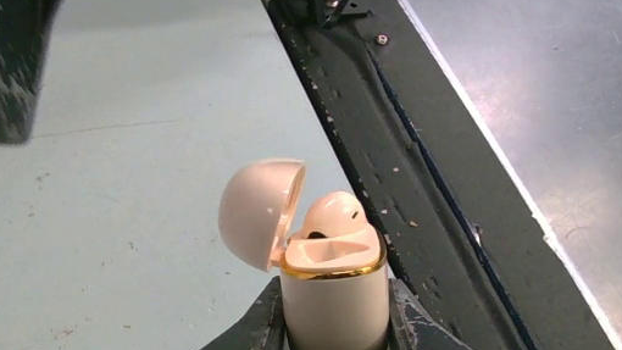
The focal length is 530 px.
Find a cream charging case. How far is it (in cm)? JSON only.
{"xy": [328, 257], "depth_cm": 10.4}
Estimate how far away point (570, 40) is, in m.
0.520
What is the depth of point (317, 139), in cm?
37.5
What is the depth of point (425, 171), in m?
0.383
